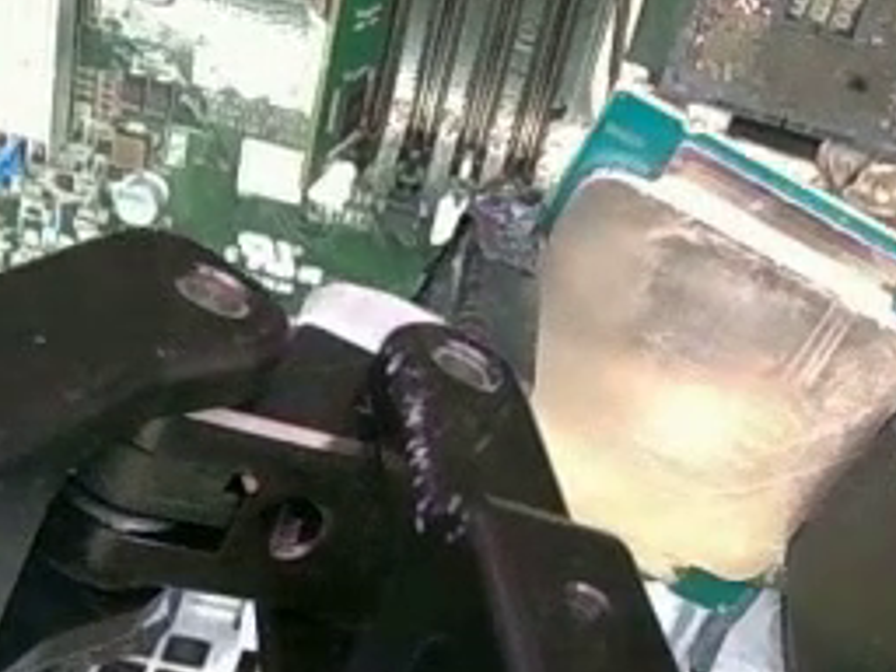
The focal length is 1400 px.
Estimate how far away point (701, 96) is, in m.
0.265
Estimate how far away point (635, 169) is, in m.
0.136
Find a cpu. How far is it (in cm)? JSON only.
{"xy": [715, 351], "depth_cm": 14.3}
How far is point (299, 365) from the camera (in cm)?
11.2
